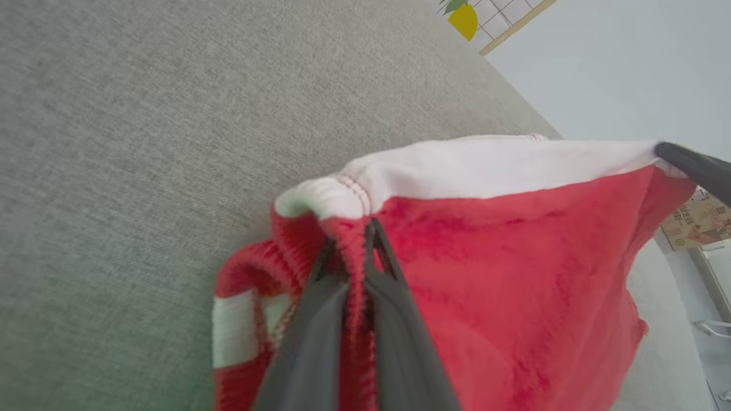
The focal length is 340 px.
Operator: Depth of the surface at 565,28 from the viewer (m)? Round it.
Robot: Depth: 0.92 m.
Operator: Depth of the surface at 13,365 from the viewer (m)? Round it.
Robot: Depth: 0.07 m.
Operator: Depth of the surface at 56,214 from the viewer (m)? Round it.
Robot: Depth: 0.08 m.
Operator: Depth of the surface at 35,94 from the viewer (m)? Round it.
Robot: Depth: 0.09 m.
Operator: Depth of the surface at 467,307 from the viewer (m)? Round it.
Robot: Depth: 0.16 m.
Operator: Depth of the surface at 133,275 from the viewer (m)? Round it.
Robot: Depth: 0.09 m.
